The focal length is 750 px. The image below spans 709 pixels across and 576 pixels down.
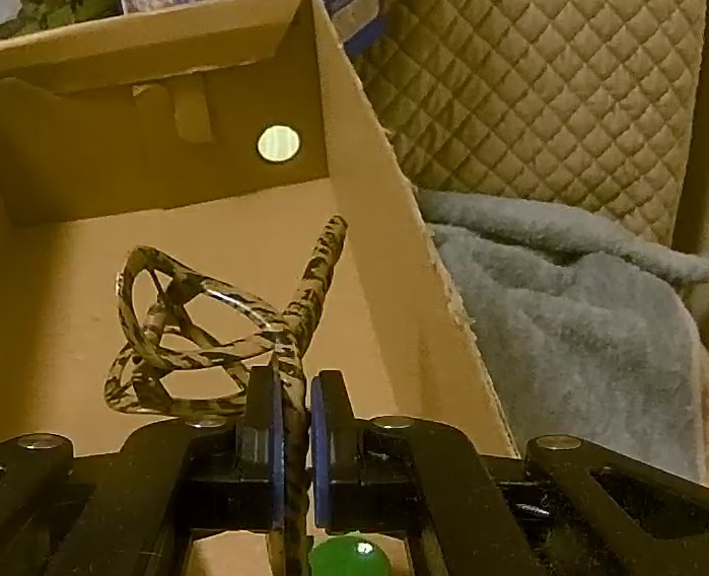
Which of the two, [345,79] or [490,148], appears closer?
[345,79]

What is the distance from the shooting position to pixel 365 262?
1.199 feet

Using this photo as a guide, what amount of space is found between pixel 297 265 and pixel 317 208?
0.05m

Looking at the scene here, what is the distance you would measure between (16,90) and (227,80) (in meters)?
0.12

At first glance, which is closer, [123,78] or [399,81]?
[123,78]

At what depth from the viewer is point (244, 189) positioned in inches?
18.22

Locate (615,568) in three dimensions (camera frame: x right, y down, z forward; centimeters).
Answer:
(2.5, 2.7, 6.6)

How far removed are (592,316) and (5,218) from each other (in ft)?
1.61

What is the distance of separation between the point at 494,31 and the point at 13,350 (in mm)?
513

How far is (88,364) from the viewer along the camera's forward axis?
37.1 centimetres

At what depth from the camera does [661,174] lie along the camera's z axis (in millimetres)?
786

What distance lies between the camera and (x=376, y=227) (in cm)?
31.6

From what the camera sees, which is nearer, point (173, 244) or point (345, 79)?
point (345, 79)

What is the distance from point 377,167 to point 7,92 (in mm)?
234

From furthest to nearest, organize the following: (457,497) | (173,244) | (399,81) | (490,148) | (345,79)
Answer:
1. (490,148)
2. (399,81)
3. (173,244)
4. (345,79)
5. (457,497)

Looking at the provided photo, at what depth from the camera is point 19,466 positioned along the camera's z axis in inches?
3.25

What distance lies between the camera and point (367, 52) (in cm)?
65.4

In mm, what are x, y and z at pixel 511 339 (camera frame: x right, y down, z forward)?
(138, 46, 658)

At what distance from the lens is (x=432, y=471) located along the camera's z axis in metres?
0.09

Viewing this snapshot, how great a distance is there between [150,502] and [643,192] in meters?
0.81

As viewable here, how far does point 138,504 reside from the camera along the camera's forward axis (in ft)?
0.24

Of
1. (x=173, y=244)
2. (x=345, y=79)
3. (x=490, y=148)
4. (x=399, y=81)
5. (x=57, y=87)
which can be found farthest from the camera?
(x=490, y=148)

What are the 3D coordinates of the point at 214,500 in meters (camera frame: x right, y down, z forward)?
(-0.017, 0.026, 0.090)
